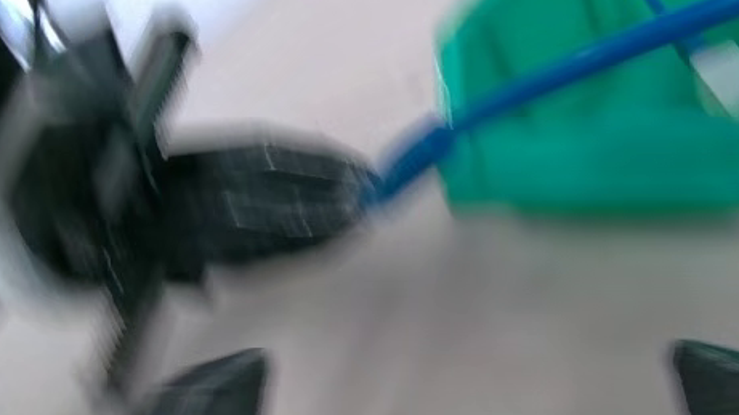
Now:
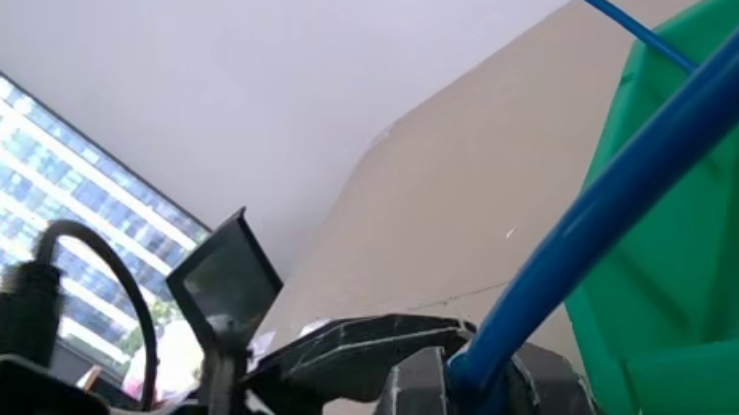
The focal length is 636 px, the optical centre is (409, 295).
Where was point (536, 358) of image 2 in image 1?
on the gripper
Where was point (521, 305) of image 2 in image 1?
on the gripper
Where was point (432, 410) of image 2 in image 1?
on the gripper
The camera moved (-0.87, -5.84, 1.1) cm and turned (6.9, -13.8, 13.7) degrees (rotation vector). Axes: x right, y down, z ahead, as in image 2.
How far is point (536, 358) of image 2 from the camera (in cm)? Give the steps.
In image 1: it moves with the camera, so can't triangulate
Depth by eye ≈ 8.6 cm
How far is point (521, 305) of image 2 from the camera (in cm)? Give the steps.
In image 1: it moves with the camera, so can't triangulate
Depth by eye ≈ 7.2 cm
